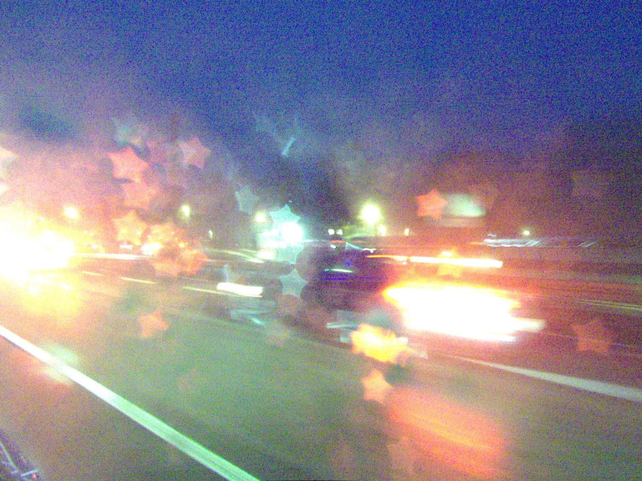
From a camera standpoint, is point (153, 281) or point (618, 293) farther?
point (153, 281)

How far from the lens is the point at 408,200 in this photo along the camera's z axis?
28.4 metres

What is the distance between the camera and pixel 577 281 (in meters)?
7.35

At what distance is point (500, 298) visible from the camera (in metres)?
4.38

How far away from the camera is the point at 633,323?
22.9ft

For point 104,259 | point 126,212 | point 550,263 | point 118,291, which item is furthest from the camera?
point 126,212

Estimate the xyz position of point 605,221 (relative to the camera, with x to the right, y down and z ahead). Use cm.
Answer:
(1512, -100, 2157)

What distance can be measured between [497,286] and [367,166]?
4417cm

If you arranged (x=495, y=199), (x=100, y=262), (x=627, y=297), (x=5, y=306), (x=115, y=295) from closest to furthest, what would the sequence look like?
(x=627, y=297) → (x=5, y=306) → (x=115, y=295) → (x=495, y=199) → (x=100, y=262)

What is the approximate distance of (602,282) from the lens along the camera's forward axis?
7030 millimetres

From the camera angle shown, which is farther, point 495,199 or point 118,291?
point 495,199

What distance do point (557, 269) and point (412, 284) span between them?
132 feet

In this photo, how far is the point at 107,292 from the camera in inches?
505

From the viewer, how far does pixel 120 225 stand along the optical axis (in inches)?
2596

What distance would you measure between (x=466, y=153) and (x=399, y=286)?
22788mm

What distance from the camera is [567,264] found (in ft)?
124

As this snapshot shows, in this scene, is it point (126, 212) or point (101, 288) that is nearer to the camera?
point (101, 288)

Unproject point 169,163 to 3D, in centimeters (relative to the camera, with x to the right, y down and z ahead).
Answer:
(-1023, -503, 2680)

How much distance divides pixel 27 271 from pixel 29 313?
1521 cm

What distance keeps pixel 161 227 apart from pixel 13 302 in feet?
168

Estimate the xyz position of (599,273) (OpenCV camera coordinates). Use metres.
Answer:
(25.05, 2.84, 36.47)

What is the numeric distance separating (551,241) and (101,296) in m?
47.5

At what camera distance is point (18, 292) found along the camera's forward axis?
42.6ft
